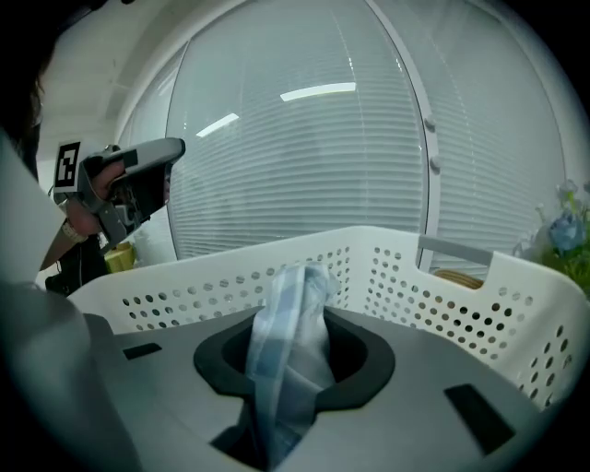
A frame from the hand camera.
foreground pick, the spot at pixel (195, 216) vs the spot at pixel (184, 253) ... spot at pixel (195, 216)
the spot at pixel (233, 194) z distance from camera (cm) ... 43.2
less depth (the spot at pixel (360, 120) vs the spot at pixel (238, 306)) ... spot at pixel (238, 306)
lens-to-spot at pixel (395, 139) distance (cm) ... 25.4
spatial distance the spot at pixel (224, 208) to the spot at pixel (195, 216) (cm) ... 18.4
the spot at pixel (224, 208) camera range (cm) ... 45.8
